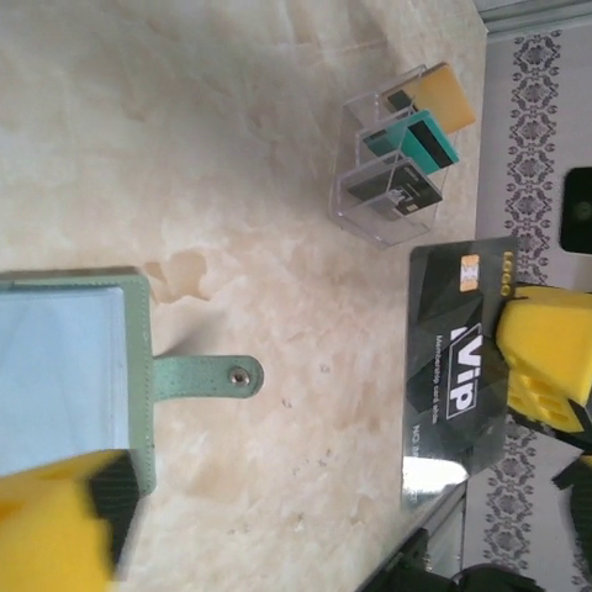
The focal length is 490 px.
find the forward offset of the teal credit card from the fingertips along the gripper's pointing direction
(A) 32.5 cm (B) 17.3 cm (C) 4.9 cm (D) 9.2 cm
A

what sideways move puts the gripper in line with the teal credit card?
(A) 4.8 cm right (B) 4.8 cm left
A

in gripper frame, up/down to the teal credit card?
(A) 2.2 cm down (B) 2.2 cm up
B

